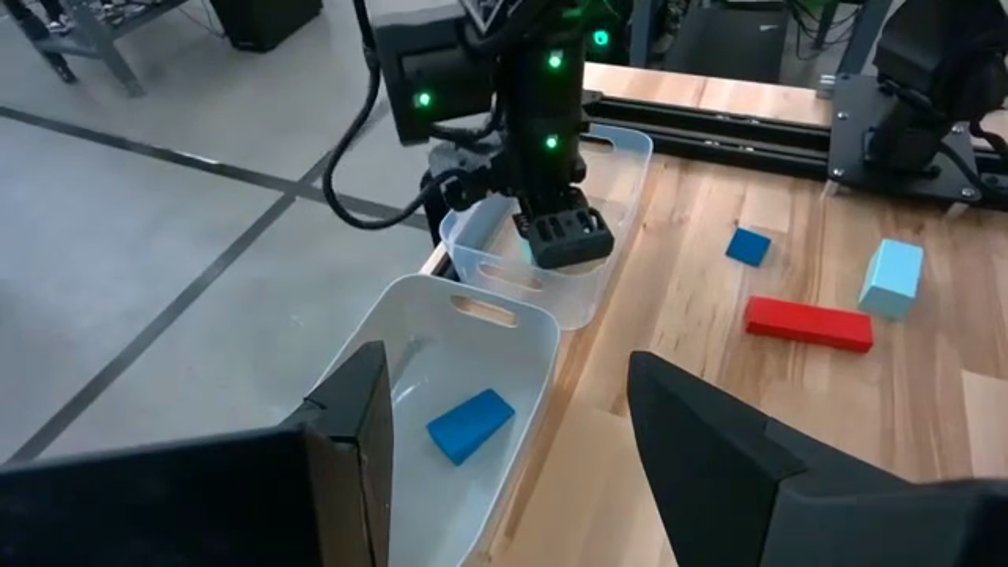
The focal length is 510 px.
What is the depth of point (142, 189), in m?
2.13
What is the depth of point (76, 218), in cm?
203.4
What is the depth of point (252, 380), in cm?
145.1
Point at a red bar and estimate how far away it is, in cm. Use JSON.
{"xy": [781, 320], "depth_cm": 40.8}
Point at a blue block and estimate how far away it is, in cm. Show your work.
Location: (463, 427)
Edge pixels: (439, 448), (498, 396)
Span in the image = √((498 − 439)² + (448 − 396)²) = 79 px
Actual span ≈ 6.1 cm
Depth = focal length × actual span / span in the image = 510 × 6.1 / 79 = 39.4 cm
